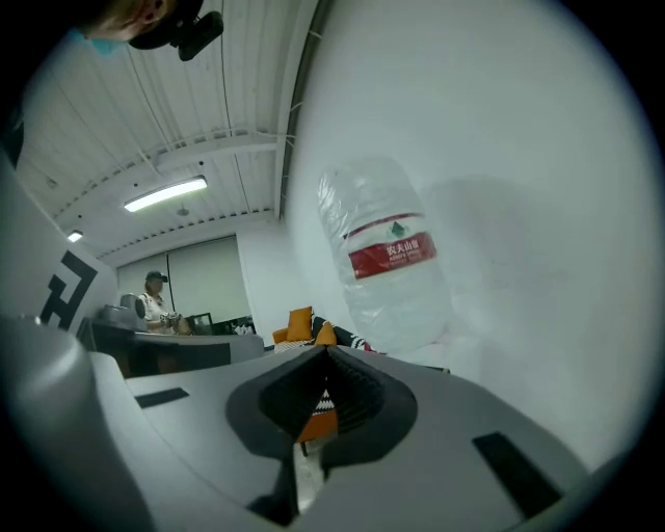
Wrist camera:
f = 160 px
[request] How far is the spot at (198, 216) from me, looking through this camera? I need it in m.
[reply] 2.544 m
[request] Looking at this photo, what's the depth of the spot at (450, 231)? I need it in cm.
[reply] 36.1 cm
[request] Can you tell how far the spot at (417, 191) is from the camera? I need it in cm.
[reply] 42.9 cm
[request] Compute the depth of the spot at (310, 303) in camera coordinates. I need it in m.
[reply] 2.542 m
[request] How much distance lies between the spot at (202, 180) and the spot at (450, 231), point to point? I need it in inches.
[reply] 88.2 in
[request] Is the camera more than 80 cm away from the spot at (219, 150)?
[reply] Yes
